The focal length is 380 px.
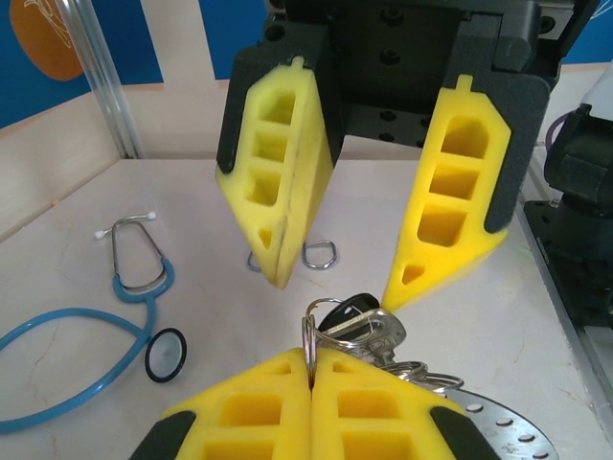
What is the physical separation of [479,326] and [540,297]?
0.074 metres

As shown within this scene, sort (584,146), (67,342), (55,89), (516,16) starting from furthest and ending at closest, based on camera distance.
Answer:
(55,89) > (67,342) > (584,146) > (516,16)

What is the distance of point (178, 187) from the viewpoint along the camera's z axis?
2.063 ft

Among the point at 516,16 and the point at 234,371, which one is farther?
the point at 234,371

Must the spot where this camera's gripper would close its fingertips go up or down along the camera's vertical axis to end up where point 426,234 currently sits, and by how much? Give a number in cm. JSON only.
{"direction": "up", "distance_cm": 3.4}

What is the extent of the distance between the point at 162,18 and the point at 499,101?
0.734 m

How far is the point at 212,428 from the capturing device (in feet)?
0.200

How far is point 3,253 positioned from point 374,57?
23.60 inches

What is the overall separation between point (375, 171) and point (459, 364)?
361 millimetres

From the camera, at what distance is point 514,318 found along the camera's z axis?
0.339 metres

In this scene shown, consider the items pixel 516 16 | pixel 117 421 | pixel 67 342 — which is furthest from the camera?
pixel 67 342

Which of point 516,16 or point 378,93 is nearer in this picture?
point 516,16

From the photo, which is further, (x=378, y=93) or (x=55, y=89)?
(x=55, y=89)

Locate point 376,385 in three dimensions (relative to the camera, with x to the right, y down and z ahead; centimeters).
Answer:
(1.4, 3.0, 7.3)

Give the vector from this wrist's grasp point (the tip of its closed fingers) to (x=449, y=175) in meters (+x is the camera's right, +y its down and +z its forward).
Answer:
(0.036, -0.049, 0.005)

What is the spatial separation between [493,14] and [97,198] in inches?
25.93

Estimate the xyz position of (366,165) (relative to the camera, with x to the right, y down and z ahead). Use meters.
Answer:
(0.098, -0.107, 0.627)

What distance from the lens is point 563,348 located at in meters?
0.310

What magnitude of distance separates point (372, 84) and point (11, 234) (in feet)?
2.133

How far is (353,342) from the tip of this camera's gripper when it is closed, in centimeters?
1.3

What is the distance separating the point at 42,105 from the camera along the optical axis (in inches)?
25.00

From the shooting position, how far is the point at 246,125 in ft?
0.363

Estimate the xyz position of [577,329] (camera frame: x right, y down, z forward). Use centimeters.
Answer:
(23.5, 8.7, 32.4)

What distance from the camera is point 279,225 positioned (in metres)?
0.109

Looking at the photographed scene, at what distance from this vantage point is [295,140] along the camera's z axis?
0.351 ft

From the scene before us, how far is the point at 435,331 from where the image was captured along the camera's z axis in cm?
33.8

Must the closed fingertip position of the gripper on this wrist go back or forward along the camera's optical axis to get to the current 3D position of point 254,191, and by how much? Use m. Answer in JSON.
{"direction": "forward", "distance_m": 0.021}
